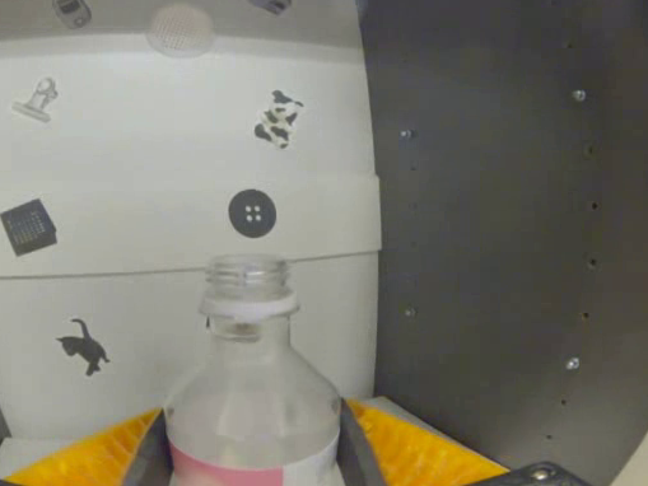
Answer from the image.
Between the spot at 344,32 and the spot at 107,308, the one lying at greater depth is the spot at 344,32.
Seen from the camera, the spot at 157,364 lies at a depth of 302 mm.
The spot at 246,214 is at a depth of 323 mm.
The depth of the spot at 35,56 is 238 mm.
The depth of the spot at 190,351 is 312 mm.
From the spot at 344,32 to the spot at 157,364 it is 389 mm.
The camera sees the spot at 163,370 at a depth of 304 mm.
